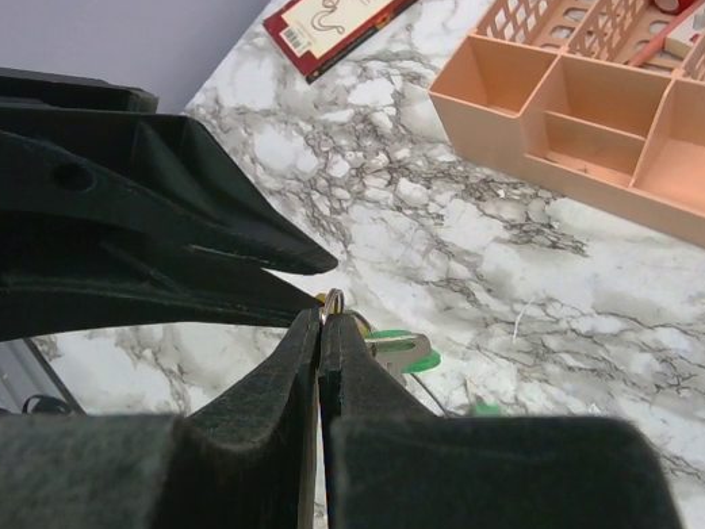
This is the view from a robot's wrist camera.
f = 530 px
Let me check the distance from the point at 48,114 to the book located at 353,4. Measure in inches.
22.3 in
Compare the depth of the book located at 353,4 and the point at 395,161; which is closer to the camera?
the point at 395,161
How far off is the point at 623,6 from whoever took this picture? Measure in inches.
17.1 in
